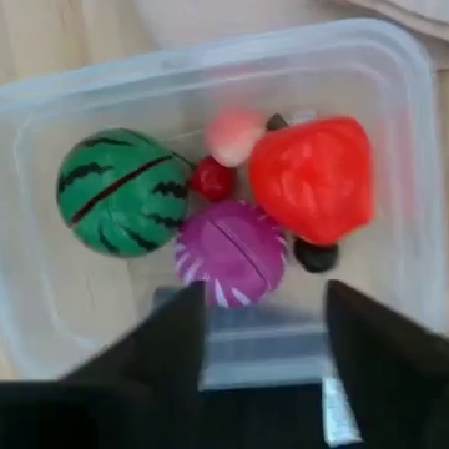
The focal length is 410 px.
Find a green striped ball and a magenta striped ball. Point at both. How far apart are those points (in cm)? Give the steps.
Green striped ball: at (122, 191), depth: about 16.5 cm
Magenta striped ball: at (233, 253), depth: about 17.5 cm
Gap across the image: about 5.2 cm
Depth gap = 17.5 - 16.5 = 1.0 cm
Total distance = sqrt(gap across the image^2 + depth gap^2) = sqrt(5.2^2 + 1.0^2) = 5.3 cm
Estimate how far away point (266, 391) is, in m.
0.23
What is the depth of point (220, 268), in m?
0.18
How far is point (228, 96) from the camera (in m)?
0.21
